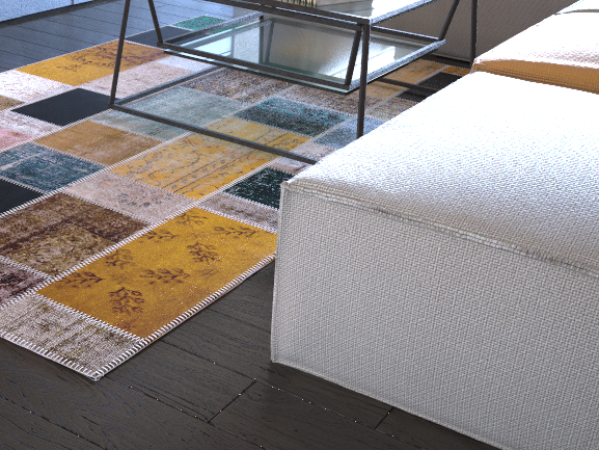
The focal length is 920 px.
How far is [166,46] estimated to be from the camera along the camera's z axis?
2.70 m

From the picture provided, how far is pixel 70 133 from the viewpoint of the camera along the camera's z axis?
8.47ft

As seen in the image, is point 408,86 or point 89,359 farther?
point 408,86

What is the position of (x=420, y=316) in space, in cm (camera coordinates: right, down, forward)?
(19, 14, 144)

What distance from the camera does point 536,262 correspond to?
1340 mm

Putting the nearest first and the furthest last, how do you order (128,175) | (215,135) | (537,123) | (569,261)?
(569,261) < (537,123) < (128,175) < (215,135)

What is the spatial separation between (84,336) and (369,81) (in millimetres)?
1259

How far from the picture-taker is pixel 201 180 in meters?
2.35

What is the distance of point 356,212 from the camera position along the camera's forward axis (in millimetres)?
1459

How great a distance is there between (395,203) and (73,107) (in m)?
1.61

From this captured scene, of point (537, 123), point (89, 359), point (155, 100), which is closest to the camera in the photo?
point (89, 359)

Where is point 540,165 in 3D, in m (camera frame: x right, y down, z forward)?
(0.38, -0.09, 1.52)

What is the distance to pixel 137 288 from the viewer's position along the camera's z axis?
1.82m

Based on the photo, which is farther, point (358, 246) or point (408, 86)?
point (408, 86)

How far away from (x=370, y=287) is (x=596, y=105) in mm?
672

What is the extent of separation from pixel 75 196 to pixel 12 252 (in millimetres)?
314

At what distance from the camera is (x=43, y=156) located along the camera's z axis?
2.41 metres

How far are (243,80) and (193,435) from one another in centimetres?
193

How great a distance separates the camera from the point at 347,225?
1470 mm

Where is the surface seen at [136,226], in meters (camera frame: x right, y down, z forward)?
(-0.37, 0.00, 2.08)

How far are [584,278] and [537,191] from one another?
0.19 m

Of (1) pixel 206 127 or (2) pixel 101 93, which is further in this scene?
(2) pixel 101 93

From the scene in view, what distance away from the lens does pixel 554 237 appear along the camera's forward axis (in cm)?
136
